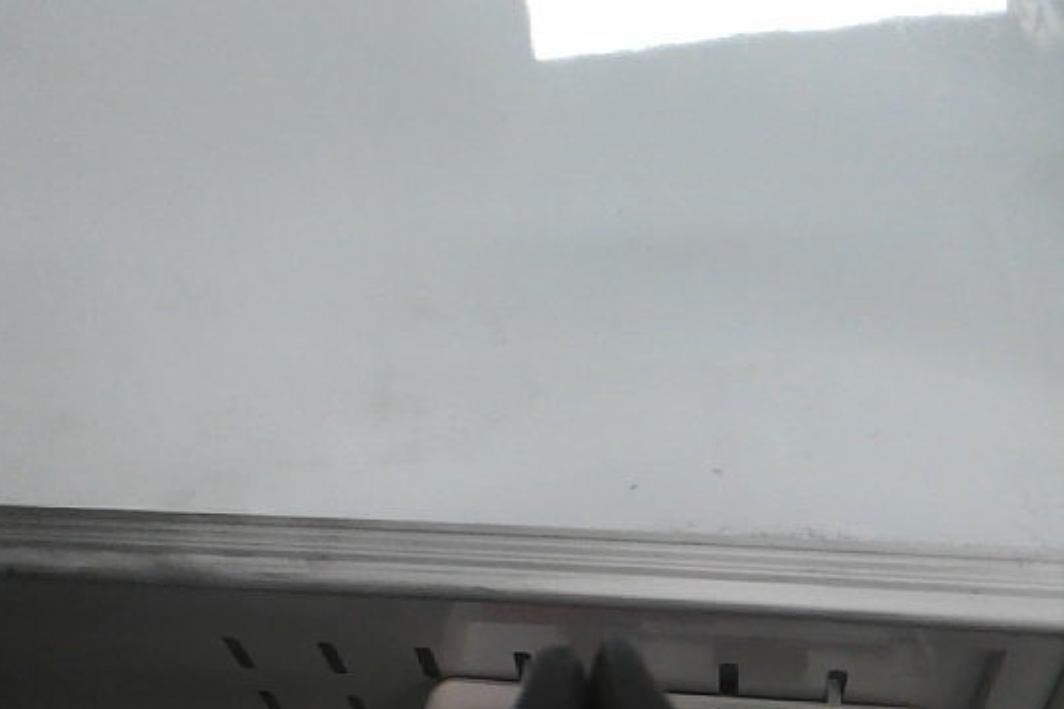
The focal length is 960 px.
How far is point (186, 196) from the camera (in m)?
0.268
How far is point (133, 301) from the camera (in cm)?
26.9
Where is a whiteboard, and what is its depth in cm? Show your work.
Pixel: (324, 257)
Endpoints: (540, 60), (540, 528)
Size in pixels = 528 - 60 = 468 px
Physical size ~ 12.4 cm
Depth = focal length * physical size / size in pixels = 960 * 12.4 / 468 = 25.4 cm
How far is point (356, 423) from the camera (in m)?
0.263
